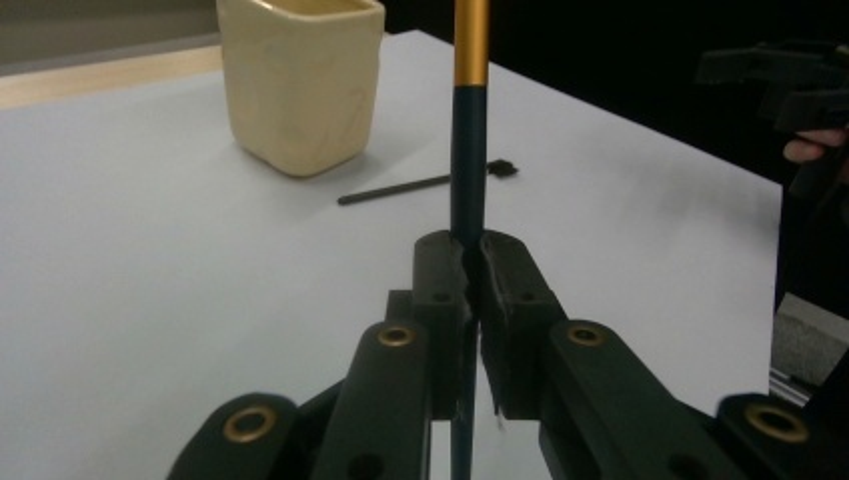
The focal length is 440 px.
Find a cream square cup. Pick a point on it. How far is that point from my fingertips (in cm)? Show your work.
Where the fingertips would meet: at (462, 269), depth ≈ 11.4 cm
Cream square cup: at (299, 45), depth ≈ 24.3 cm
Forward = object depth - fingertip depth = 24.3 - 11.4 = 12.9 cm
Right of the fingertips ≈ -8.0 cm
Down from the fingertips ≈ -11.7 cm
Straight-line distance = sqrt(forward^2 + right^2 + down^2) = sqrt(12.9^2 + (-8.0)^2 + (-11.7)^2) = 19.2 cm
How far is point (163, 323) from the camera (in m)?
0.204
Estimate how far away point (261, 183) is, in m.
0.297
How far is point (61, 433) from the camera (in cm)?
16.2
